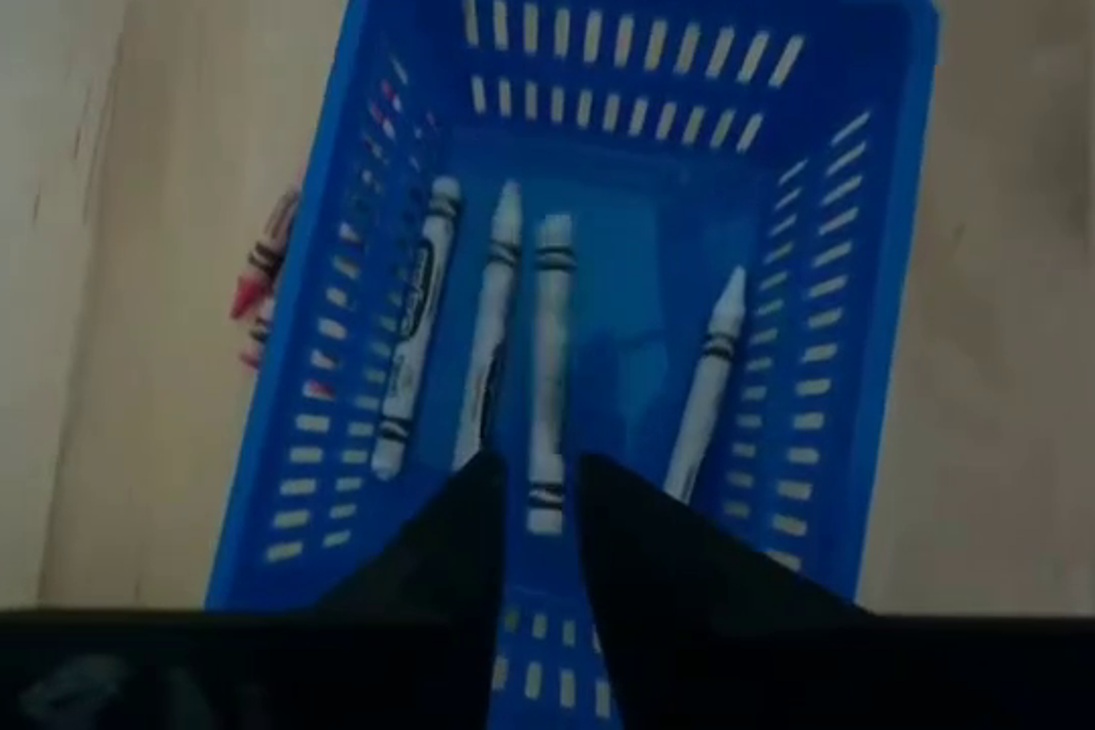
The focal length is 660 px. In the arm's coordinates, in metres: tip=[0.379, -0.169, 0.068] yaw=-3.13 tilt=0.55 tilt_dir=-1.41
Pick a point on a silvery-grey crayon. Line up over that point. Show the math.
Silvery-grey crayon: pixel (447, 191)
Spot straight below the gripper: (547, 491)
Offset right in the image: about -0.026 m
Offset up in the image: about 0.080 m
Image right, in the arm's axes = (cos(yaw), sin(yaw)) = (cos(-3.13), sin(-3.13)) = (-1.000, -0.012)
Image up, in the arm's axes = (-sin(yaw), cos(yaw)) = (0.012, -1.000)
Move = offset right * image right + offset up * image up = -0.026 * (-1.000, -0.012) + 0.080 * (0.012, -1.000) = (0.027, -0.080) m
New position = tip + move = (0.379, -0.169) + (0.027, -0.080) = (0.406, -0.249) m
Length of the move = sqrt(0.027^2 + (-0.080)^2) = 0.084 m
Lined up before moving (within 0.02 m)? 0.084 >= 0.02, so no
